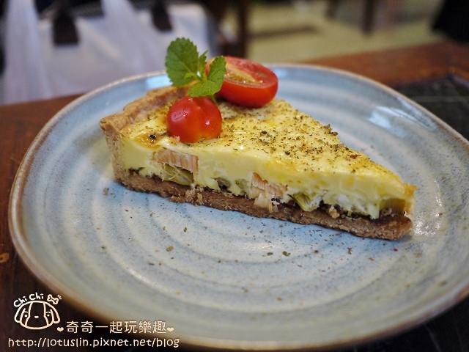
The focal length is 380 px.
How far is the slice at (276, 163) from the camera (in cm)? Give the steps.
Edge pixels: (101, 127), (415, 187)
True span ≈ 14.3 cm
Span in pixels = sqrt((415 - 101)^2 + (187 - 127)^2) = 320 px
Depth = focal length * true span / span in pixels = 380 * 14.3 / 320 = 17.0 cm
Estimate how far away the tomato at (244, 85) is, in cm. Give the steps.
Edge pixels: (224, 78), (278, 89)
True span ≈ 2.6 cm
Span in pixels = sqrt((278 - 224)^2 + (89 - 78)^2) = 55 px
Depth = focal length * true span / span in pixels = 380 * 2.6 / 55 = 18.0 cm
